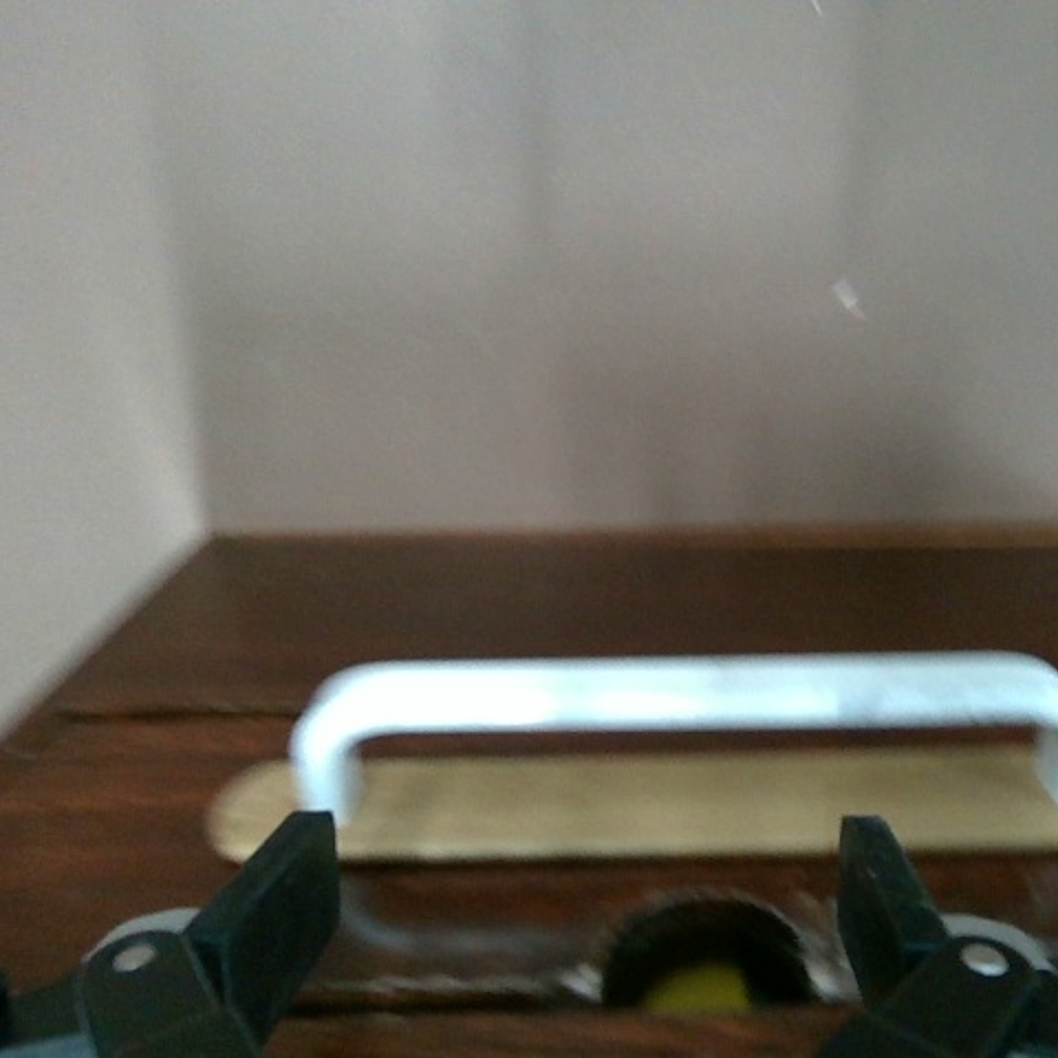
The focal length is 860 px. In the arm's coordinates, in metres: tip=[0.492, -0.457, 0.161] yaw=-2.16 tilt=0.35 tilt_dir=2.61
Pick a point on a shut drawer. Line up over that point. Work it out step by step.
Shut drawer: pixel (589, 642)
Going straight down, the gripper lands at: (590, 804)
Gap right in the picture ≈ -0.003 m
Gap up in the picture ≈ -0.008 m (measured in the arm's xy plane; from this camera angle, the point appears above the landing spot)
Picture right, in the arm's axes = (cos(yaw), sin(yaw)) = (cos(-2.16), sin(-2.16)) = (-0.556, -0.831)
Picture up, in the arm's axes = (-sin(yaw), cos(yaw)) = (0.831, -0.556)
Move = gap right × picture right + gap up × picture up = -0.003 × (-0.556, -0.831) + (-0.008) × (0.831, -0.556) = (-0.005, 0.007) m
New position = tip + move = (0.492, -0.457) + (-0.005, 0.007) = (0.487, -0.450) m
Length of the move = √((-0.005)² + 0.007²) = 0.009 m
Lined up before moving (within 0.02 m)? 0.009 < 0.02, so yes
